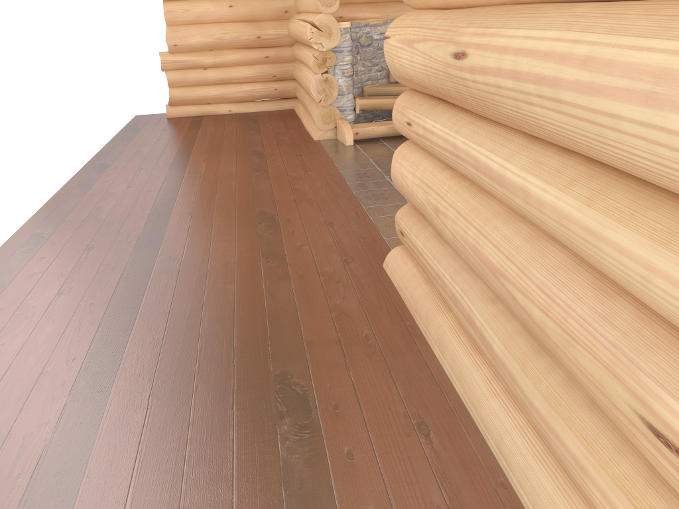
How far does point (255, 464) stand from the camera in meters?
2.33

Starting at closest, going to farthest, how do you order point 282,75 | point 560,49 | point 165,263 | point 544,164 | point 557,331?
point 560,49 → point 557,331 → point 544,164 → point 165,263 → point 282,75

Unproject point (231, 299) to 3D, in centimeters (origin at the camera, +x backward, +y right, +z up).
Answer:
(-370, -68, -28)

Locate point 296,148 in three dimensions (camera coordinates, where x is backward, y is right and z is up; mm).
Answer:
(-7763, -573, 1405)

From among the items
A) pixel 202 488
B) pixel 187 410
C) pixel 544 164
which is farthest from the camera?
pixel 187 410

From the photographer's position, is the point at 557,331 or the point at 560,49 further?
the point at 557,331

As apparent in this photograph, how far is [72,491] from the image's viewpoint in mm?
2246

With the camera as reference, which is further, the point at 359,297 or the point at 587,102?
the point at 359,297

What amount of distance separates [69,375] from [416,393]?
68.9 inches

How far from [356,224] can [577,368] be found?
3.28 meters

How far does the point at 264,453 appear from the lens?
2385 millimetres

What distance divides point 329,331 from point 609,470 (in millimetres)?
1800

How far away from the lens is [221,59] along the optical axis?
10.4 m

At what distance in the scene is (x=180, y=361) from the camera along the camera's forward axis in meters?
3.06

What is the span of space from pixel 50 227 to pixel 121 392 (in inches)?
116

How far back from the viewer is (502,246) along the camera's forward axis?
2221mm

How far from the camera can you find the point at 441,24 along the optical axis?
2.72 metres

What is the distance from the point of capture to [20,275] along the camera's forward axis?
4.24 m

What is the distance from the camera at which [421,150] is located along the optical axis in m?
3.44

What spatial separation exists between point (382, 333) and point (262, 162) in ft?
14.2

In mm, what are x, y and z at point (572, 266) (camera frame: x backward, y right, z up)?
(-1868, 741, -37)

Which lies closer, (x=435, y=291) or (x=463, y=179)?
(x=463, y=179)

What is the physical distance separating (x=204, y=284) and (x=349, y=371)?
145 centimetres
